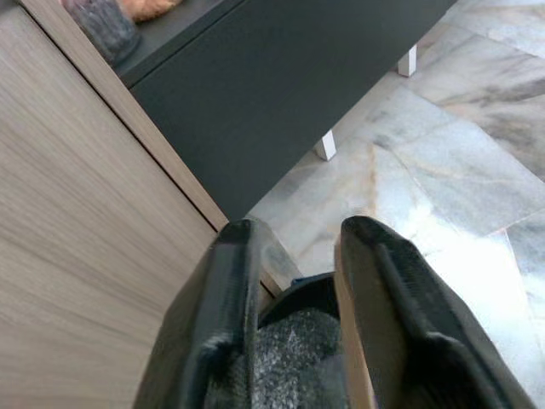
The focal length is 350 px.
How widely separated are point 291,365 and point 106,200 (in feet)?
1.043

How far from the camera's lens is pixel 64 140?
0.217 metres

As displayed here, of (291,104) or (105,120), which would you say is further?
(291,104)

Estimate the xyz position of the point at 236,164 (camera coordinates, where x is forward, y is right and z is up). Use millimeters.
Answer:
(552, -61, 63)

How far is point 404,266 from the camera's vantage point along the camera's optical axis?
0.223 ft

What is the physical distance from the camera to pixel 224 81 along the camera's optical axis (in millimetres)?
460

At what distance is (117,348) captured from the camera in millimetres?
342

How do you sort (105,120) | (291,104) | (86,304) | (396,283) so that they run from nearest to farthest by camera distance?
(396,283), (105,120), (86,304), (291,104)

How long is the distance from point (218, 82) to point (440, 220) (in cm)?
56.8

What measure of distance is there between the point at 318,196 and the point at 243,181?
33.6 centimetres

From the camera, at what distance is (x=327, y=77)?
60.0 cm

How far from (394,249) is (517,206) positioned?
819 mm

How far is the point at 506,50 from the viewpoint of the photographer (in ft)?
3.217

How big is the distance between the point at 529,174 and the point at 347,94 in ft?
1.509

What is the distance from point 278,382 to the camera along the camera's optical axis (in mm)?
428

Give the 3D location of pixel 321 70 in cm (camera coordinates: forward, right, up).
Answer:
(58.0, 7.9, 22.6)

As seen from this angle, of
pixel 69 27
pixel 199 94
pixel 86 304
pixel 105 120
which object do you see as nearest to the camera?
pixel 69 27

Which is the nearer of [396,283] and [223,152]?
[396,283]

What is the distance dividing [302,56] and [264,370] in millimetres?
454

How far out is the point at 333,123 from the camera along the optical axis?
0.687 m

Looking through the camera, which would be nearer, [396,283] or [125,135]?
[396,283]

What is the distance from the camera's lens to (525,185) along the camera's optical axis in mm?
748

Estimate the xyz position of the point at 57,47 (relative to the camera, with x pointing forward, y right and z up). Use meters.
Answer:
(0.192, -0.121, 0.088)
